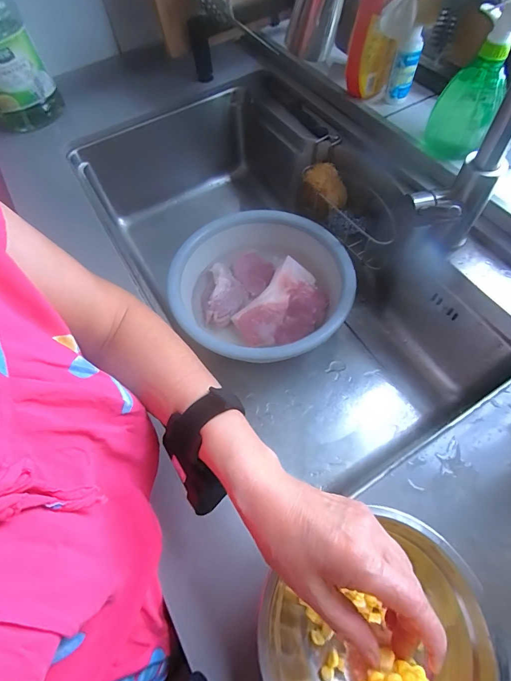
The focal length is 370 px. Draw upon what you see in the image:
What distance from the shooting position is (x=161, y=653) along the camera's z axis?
1.105 feet

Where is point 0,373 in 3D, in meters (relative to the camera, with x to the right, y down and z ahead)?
(-0.133, 0.016, 0.195)

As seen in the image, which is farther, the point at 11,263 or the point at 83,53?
the point at 83,53

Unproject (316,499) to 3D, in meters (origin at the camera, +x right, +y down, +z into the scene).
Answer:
(0.041, 0.104, 0.249)

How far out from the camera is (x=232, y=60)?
0.791 meters

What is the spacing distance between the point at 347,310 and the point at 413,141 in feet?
0.975

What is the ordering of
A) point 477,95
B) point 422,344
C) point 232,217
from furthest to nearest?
point 232,217
point 422,344
point 477,95

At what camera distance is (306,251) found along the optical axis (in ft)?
2.318

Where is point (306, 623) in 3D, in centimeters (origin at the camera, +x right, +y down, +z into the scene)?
(4.4, 24.1, 32.8)

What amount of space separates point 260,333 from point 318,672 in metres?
0.450

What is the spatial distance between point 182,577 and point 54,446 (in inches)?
7.89

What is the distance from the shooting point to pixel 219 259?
0.751 m

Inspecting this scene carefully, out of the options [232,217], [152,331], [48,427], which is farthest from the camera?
[232,217]

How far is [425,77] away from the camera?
2.044ft

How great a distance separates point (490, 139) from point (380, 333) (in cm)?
35.2

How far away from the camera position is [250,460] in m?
0.267

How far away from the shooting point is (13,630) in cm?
18.0

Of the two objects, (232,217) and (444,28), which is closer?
(444,28)

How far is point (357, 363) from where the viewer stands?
661mm

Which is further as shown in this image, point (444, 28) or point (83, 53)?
point (83, 53)

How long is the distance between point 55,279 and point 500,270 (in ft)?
1.827

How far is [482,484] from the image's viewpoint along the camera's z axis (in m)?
0.370

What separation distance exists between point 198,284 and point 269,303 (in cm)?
15.3
